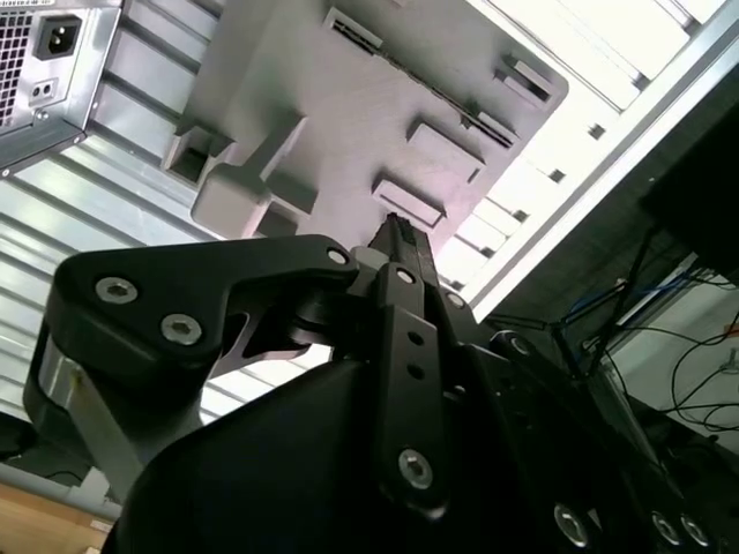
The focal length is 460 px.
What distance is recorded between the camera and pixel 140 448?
69 millimetres

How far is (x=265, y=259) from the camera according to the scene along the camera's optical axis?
0.10 m

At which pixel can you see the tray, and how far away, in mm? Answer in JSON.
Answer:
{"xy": [346, 105], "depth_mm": 314}

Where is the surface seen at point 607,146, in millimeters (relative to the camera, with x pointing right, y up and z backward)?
(173, 92, -328)

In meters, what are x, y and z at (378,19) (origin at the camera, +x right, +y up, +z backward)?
(0.006, 0.159, -0.285)

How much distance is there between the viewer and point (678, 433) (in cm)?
147.0

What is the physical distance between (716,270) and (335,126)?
0.99 metres

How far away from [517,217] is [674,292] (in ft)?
3.50

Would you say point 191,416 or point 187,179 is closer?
point 191,416

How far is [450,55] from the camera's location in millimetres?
294

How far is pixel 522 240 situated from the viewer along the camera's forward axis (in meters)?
0.37

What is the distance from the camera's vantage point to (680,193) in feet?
3.66

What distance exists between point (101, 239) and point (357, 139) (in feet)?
0.78

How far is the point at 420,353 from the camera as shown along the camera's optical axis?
0.09 m

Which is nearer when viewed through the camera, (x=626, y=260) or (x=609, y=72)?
(x=609, y=72)

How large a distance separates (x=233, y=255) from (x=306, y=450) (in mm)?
48

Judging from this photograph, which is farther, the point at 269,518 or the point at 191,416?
the point at 191,416

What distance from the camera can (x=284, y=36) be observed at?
293mm
